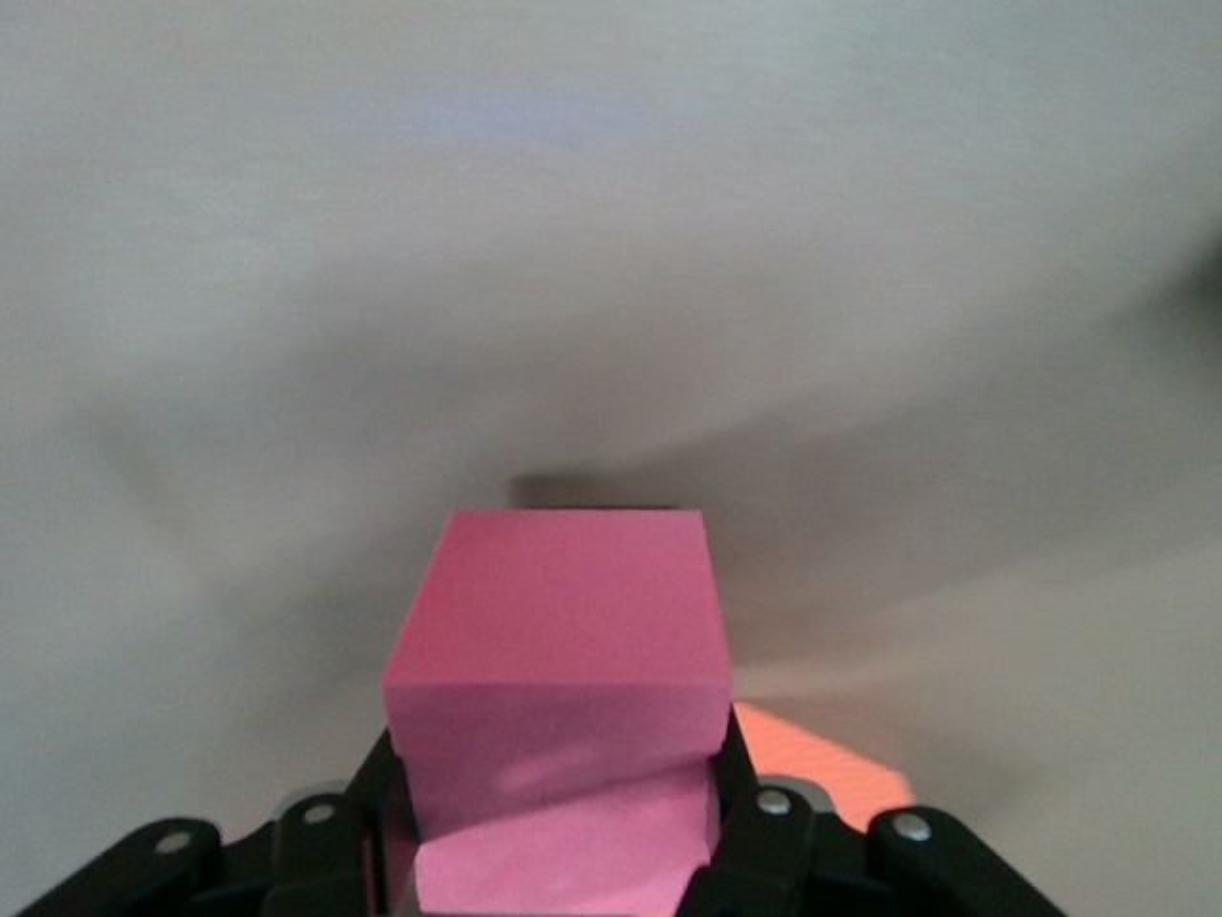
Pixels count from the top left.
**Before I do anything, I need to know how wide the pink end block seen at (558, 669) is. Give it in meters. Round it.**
0.06m

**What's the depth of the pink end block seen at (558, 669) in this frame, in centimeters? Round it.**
13cm

